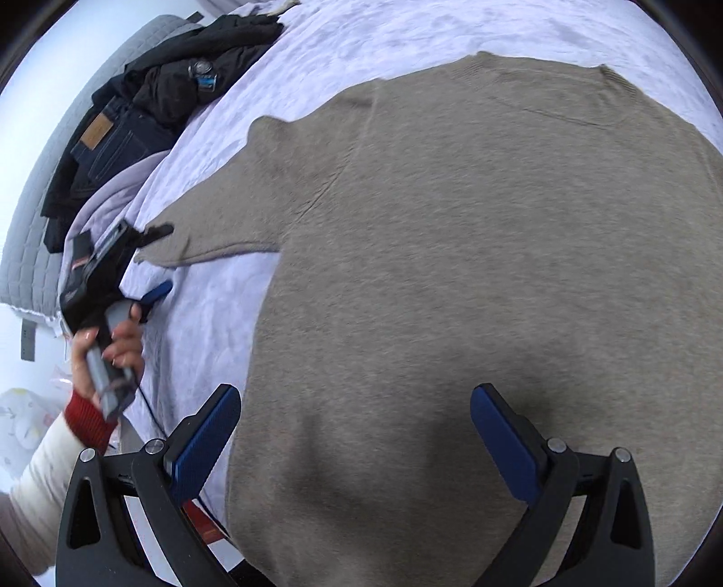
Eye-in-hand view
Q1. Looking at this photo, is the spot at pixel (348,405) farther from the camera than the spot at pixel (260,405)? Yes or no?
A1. no

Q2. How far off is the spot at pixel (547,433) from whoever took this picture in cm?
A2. 10.3

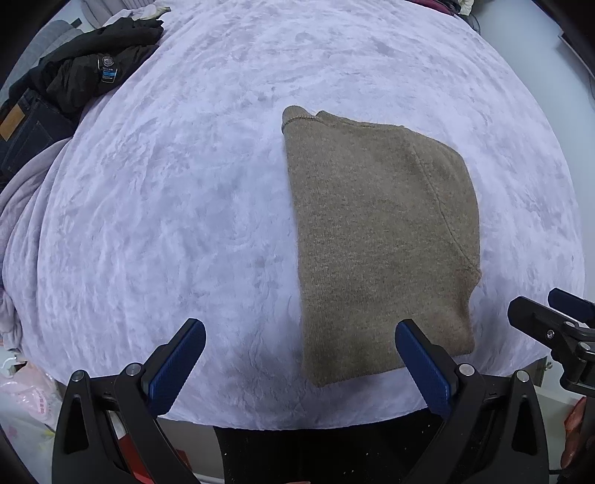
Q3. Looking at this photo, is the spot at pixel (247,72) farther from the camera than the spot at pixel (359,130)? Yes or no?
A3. yes

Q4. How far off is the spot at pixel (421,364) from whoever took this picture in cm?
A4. 7.9

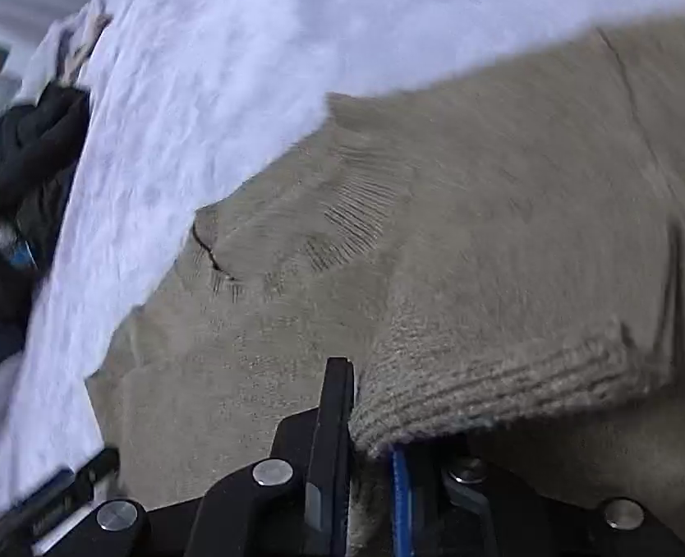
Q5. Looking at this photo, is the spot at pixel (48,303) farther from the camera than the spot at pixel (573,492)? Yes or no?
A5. yes

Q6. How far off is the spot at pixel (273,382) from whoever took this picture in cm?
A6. 19.6

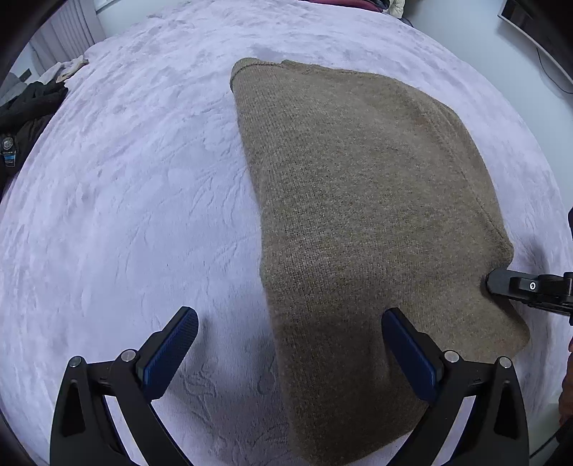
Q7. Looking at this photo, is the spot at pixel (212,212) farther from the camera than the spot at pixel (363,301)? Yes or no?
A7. yes

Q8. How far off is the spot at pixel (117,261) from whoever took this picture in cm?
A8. 15.7

